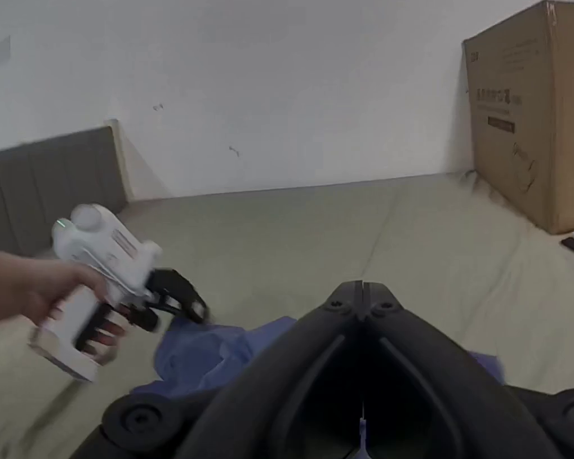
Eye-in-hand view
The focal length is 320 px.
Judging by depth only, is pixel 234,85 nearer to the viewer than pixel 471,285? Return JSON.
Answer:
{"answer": false}
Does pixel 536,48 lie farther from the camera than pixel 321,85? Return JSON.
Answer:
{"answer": false}
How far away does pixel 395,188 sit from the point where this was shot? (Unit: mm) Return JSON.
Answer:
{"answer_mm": 1006}
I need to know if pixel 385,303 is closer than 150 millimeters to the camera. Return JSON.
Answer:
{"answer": true}
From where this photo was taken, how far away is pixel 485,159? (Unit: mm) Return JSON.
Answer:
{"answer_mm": 891}
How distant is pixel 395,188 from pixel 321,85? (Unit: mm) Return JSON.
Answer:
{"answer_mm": 461}
